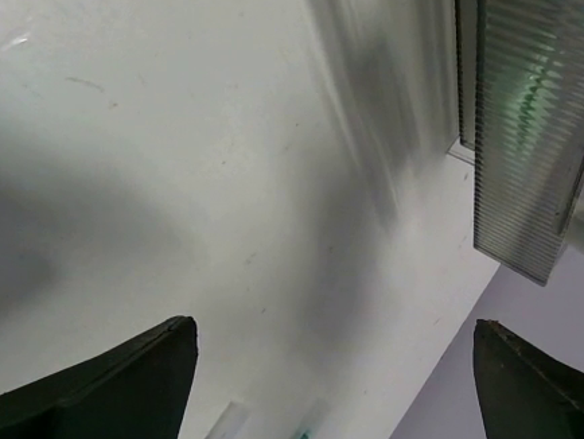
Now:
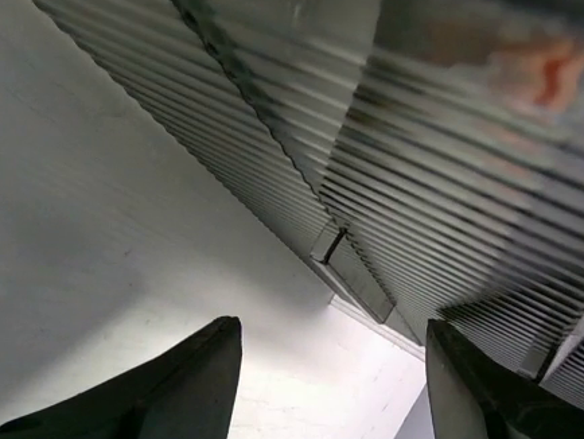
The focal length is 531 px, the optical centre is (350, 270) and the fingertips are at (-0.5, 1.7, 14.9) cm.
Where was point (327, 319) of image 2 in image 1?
[437, 175]
